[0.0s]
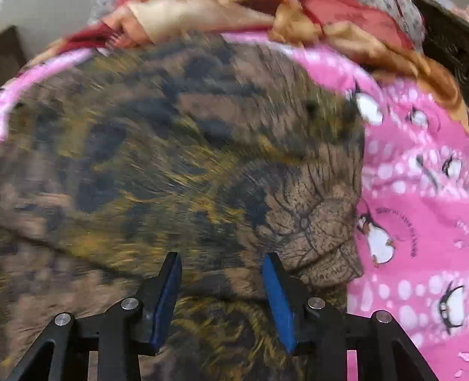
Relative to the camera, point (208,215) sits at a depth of 138 mm.
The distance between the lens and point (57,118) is 186 mm.
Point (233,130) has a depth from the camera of 157 mm.
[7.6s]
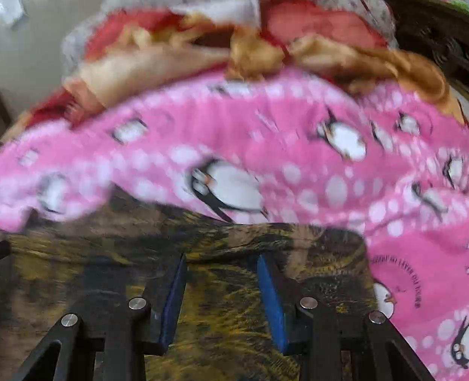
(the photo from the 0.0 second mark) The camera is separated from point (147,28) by 226 mm.
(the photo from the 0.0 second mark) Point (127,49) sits 223 mm from the camera.
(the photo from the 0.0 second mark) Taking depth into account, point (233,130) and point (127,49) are 194 mm apart.
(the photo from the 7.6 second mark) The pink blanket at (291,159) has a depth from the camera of 174 mm.
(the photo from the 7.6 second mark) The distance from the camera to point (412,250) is 134 mm.
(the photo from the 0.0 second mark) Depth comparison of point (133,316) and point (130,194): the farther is point (130,194).
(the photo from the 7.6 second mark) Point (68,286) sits 131 mm from the camera.
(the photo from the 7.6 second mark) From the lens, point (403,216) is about 146 mm away.
